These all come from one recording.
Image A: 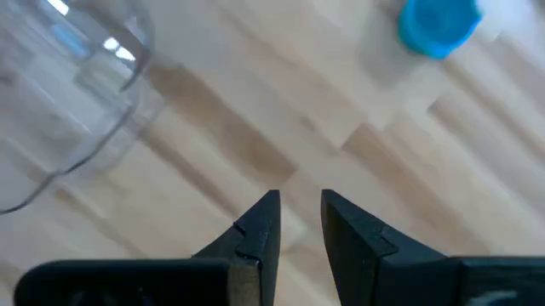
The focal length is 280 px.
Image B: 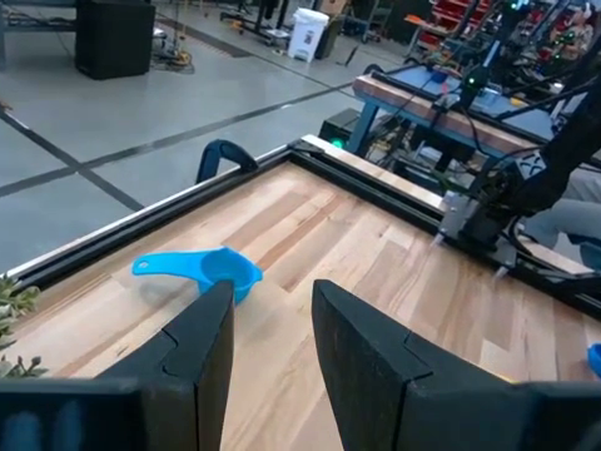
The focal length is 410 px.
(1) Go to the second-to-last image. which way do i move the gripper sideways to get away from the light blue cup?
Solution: Left.
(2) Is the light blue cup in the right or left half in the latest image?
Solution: Left.
